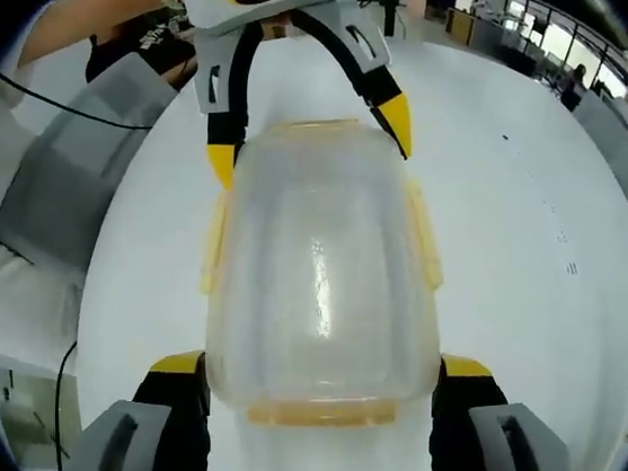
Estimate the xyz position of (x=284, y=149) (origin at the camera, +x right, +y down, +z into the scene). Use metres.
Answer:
(-0.020, -0.061, 0.159)

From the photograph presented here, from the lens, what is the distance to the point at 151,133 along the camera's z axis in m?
0.32

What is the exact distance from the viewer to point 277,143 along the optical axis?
0.16 m

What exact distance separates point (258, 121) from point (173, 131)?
0.514 ft

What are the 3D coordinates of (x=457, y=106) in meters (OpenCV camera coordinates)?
(0.225, -0.210, 0.290)

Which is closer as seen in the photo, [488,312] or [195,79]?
[195,79]

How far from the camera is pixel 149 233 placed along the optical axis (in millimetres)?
218

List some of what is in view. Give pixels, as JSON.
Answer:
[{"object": "black cable", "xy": [72, 110]}, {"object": "container", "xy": [324, 282]}, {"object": "grey seat", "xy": [70, 180]}]

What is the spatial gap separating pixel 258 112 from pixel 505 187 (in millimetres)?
334

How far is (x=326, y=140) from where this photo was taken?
0.16 metres

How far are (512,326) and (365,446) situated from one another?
15.7 cm

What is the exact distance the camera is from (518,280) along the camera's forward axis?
0.16 m

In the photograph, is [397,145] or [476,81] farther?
[476,81]

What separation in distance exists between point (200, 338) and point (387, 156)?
0.20m

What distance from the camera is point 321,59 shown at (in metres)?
0.39

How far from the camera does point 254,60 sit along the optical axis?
0.43 metres

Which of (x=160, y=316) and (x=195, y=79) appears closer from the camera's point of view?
(x=195, y=79)

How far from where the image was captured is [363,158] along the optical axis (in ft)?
0.50
